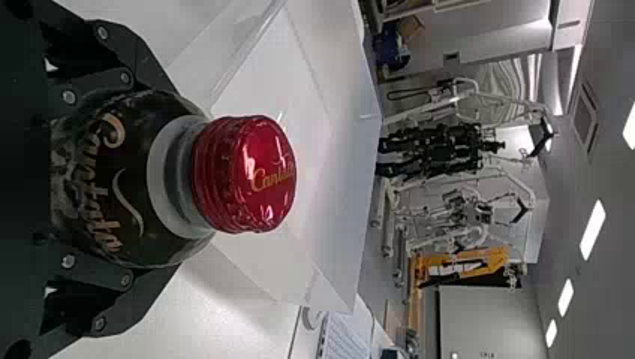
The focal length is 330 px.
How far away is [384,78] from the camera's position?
15.512 feet

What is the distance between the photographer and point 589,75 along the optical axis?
3956 millimetres

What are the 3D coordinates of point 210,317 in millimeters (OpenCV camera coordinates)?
(-93, 116, 269)

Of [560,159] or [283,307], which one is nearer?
[283,307]

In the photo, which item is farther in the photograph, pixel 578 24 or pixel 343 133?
pixel 578 24

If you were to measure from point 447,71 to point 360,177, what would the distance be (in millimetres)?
5091

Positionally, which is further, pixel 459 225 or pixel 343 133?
pixel 459 225

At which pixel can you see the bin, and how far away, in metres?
(340, 141), 0.525 metres

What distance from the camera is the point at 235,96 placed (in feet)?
1.059

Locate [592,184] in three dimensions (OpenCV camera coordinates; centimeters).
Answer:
(355.4, 8.6, 423.5)

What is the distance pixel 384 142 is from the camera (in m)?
3.006

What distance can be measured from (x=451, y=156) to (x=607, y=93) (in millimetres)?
2330

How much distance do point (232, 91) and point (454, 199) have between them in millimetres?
3903

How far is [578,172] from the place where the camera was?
15.065ft

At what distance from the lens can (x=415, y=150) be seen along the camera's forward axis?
295.0 centimetres

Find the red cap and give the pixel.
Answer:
[246,174]

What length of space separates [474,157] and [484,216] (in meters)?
1.162

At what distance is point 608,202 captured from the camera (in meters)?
3.893

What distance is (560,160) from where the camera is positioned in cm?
516.5
